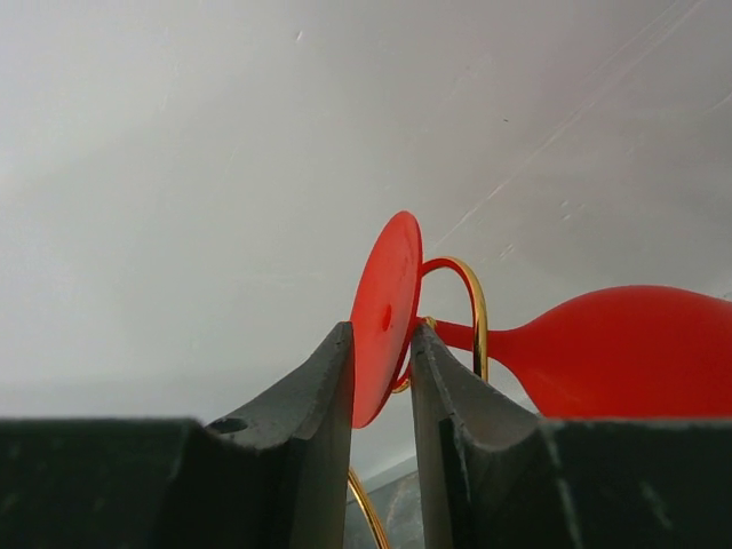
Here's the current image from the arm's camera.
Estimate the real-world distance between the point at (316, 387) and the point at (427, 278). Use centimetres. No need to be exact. 32
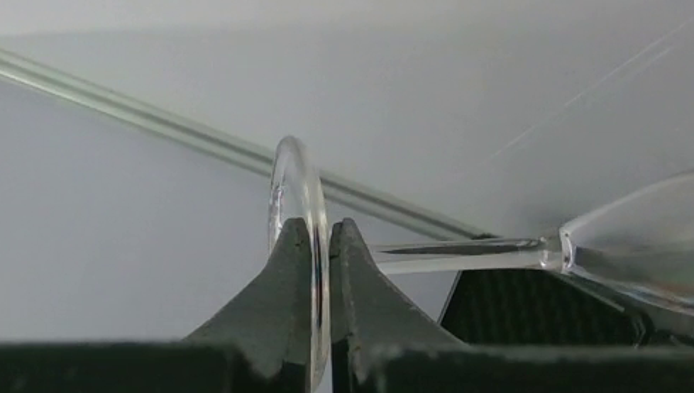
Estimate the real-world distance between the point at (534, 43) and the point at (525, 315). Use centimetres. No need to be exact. 34
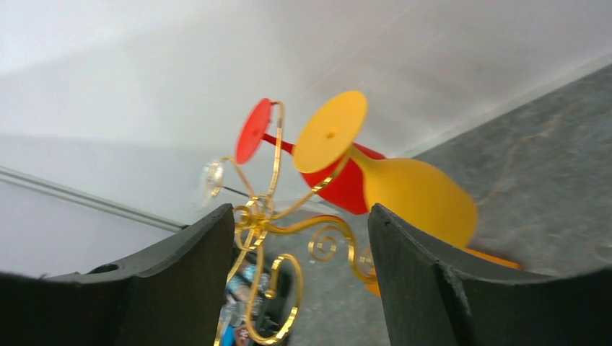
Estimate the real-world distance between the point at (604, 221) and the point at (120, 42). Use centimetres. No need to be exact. 68
